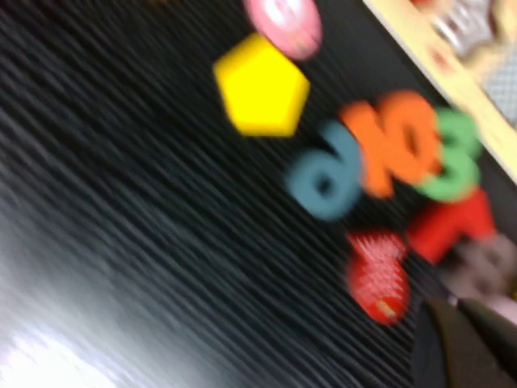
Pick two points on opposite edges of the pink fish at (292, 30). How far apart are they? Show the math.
Actual span ≈ 2.9 cm
Opposite edges: (256, 30), (321, 30)
Apparent span = 321 - 256 = 65 px
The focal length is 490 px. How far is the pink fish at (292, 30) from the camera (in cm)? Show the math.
Distance = focal length × actual span / apparent span = 490 × 2.9 / 65 = 21.9 cm
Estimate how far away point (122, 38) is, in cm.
19.5
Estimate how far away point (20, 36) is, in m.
0.19
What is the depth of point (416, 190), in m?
0.24
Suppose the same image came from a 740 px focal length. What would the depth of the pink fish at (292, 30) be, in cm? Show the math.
Distance = focal length × actual span / apparent span = 740 × 2.9 / 65 = 33.0 cm
